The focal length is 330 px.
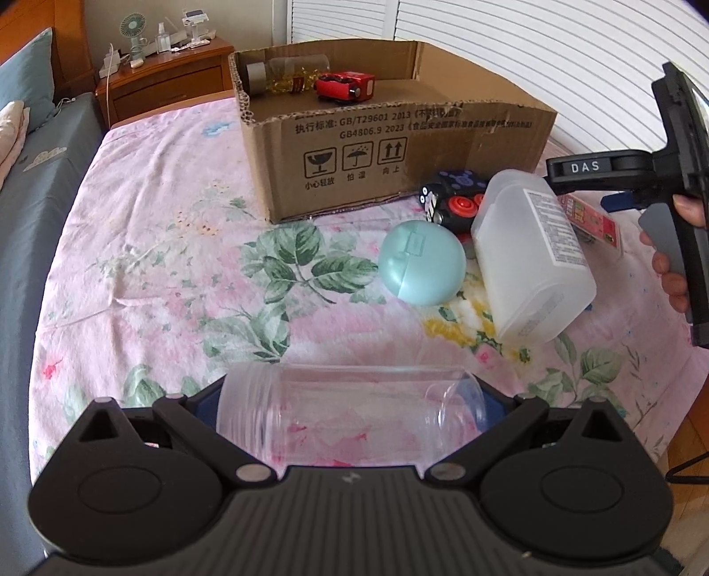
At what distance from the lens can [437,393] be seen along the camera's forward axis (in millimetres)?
139

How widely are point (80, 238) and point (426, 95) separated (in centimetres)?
40.2

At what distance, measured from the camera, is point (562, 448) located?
5.8 cm

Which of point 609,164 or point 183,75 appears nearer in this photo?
point 609,164

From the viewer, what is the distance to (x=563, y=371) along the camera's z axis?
0.17 metres

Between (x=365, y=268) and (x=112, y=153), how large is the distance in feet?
1.06

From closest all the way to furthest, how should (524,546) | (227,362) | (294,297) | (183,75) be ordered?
(524,546) → (227,362) → (294,297) → (183,75)

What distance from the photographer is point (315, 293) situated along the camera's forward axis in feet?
0.61

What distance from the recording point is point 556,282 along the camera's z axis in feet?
0.41

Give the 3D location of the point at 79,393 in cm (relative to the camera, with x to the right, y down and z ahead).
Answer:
(-15.8, 5.6, 13.7)

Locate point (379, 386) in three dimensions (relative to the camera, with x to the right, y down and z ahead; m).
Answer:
(0.012, 0.039, 0.140)

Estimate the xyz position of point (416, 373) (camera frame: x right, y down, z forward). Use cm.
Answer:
(2.9, 3.4, 14.2)

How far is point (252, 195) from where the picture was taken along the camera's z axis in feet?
0.76

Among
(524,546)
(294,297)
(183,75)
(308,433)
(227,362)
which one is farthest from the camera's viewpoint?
(183,75)

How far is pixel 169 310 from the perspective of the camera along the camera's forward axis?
0.569ft

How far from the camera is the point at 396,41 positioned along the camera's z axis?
0.34 metres

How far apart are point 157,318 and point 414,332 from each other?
0.15 metres

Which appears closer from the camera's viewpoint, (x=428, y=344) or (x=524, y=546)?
(x=524, y=546)

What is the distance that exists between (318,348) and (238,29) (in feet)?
5.05

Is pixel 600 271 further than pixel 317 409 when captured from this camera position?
Yes

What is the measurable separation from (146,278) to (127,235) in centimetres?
5.3

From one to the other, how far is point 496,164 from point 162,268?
26.6cm

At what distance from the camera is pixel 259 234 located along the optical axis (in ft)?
0.68
